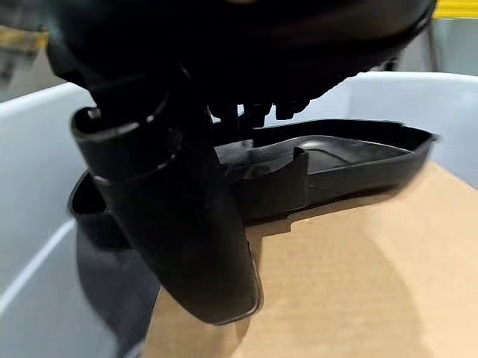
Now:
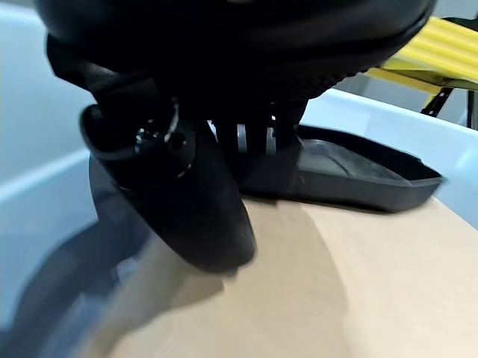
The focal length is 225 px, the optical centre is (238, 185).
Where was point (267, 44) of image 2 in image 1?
on the gripper
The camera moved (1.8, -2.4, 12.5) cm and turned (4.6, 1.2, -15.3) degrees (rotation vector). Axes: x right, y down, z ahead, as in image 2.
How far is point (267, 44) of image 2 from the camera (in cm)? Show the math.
In image 1: it moves with the camera, so can't triangulate
Depth by eye: about 4.6 cm
